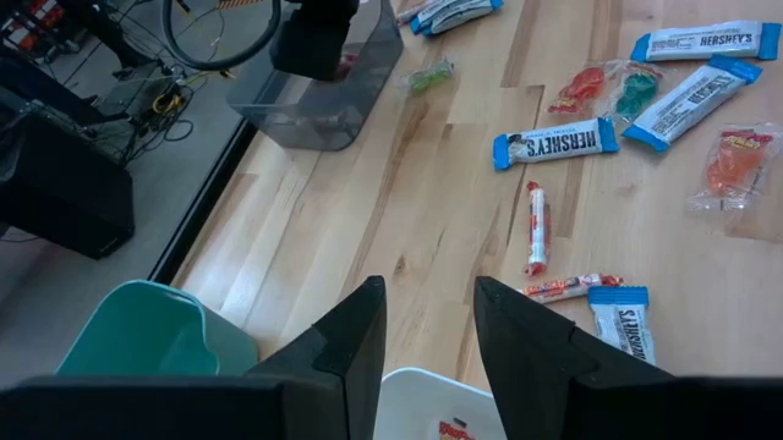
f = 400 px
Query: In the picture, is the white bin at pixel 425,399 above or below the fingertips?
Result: Below
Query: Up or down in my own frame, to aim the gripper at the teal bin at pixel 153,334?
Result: Down
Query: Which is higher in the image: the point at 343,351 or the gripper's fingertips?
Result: The gripper's fingertips
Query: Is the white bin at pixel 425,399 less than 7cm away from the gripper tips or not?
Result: No
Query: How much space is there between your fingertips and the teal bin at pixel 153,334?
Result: 36.5cm
